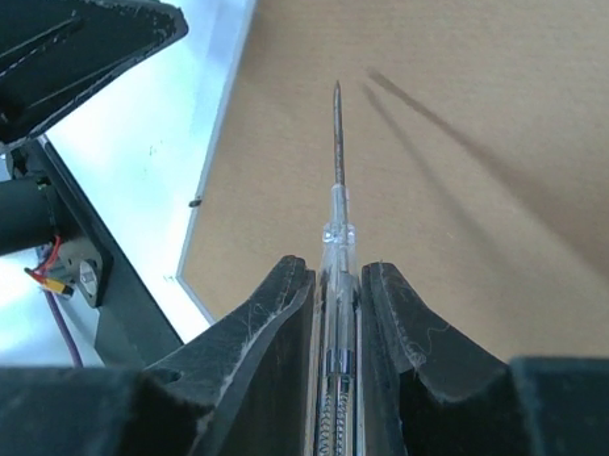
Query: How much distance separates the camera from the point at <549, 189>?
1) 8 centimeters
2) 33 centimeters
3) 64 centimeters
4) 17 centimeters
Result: 4
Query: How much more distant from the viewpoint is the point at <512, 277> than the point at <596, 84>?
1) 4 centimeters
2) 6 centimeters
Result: 1
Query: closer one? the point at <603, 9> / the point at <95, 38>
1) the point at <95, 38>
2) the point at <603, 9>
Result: 2
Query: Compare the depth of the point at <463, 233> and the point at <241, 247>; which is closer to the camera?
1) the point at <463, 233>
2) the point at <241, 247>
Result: 1
